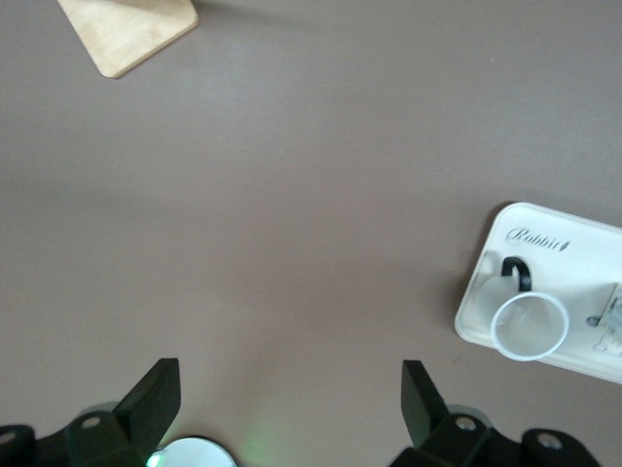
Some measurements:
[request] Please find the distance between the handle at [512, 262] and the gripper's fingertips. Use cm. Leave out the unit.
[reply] 44.3
